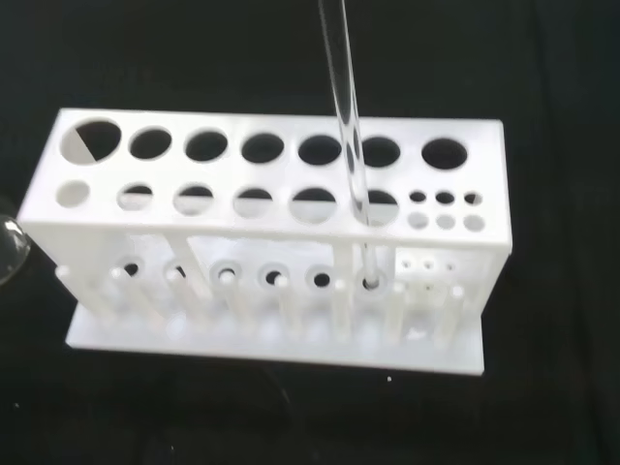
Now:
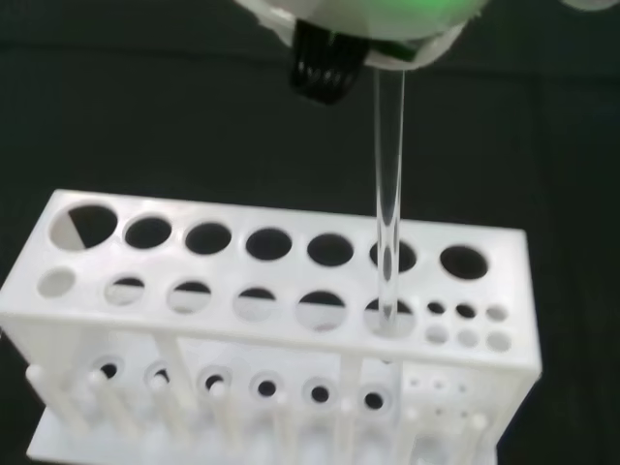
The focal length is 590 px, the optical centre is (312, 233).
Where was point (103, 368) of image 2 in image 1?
[125, 268]
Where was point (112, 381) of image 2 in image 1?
[135, 278]
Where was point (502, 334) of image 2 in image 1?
[477, 217]
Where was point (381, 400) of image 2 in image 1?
[377, 282]
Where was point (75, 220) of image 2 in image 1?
[82, 136]
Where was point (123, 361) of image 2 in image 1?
[142, 261]
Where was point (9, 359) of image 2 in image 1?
[40, 265]
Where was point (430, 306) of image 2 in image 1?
[412, 196]
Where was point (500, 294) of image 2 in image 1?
[476, 181]
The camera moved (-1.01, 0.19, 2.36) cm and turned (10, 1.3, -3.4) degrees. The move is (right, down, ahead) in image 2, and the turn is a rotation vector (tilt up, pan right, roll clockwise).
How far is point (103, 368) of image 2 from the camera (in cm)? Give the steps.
Match in image 1: (125, 268)
Lens distortion: small
Without the rotation = (125, 268) rotated by (-10, -1.3, 3.4) degrees = (100, 362)
Parallax in y = 362 - 368 = -6 px, too small to triangulate
Estimated depth ≈ 32.8 cm
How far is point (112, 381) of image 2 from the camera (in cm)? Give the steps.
Match in image 1: (135, 278)
Lens distortion: small
Without the rotation = (135, 278) rotated by (-10, -1.3, 3.4) degrees = (110, 373)
Parallax in y = 373 - 381 = -8 px, too small to triangulate
Estimated depth ≈ 32.0 cm
